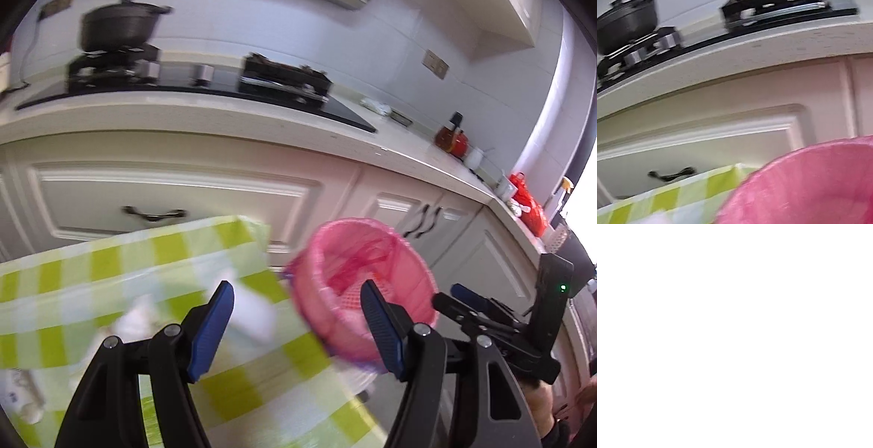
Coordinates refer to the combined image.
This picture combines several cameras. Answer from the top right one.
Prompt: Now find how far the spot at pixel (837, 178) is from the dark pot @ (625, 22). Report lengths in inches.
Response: 26.5in

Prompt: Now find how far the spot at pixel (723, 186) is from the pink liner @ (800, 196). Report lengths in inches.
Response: 5.4in

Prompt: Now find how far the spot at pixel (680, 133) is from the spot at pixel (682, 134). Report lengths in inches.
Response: 0.2in

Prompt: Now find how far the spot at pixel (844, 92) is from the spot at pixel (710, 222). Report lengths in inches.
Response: 10.1in

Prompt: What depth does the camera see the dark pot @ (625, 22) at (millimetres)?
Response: 677mm

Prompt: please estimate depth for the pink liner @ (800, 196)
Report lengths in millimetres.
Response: 320mm

